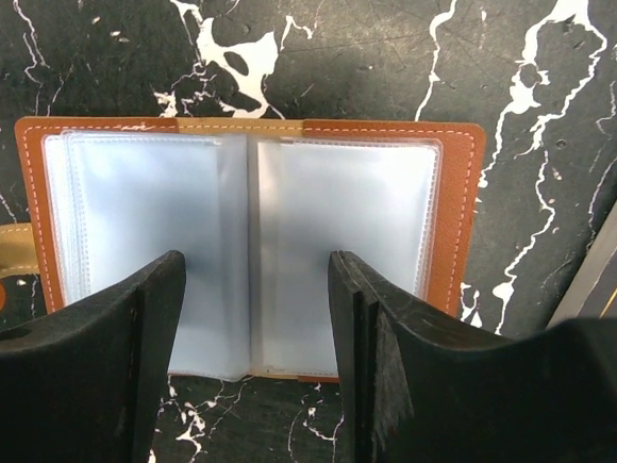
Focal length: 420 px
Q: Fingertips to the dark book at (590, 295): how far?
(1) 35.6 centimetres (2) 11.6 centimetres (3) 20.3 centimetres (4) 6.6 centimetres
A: (2)
